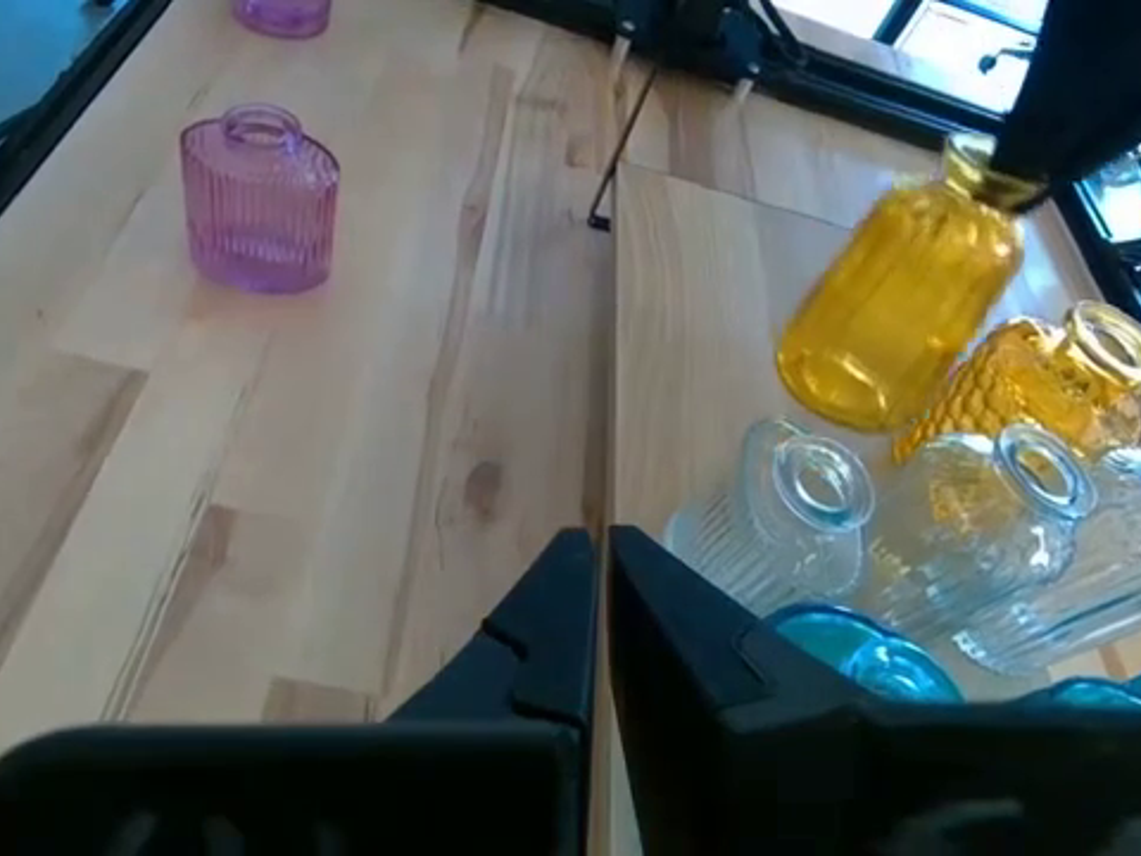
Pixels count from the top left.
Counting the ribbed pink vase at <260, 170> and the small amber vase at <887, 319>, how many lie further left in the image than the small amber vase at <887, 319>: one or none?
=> one
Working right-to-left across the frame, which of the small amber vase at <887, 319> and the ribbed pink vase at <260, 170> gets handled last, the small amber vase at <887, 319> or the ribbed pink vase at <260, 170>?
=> the ribbed pink vase
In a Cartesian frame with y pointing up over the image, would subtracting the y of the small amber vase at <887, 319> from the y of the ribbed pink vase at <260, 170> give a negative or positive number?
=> positive
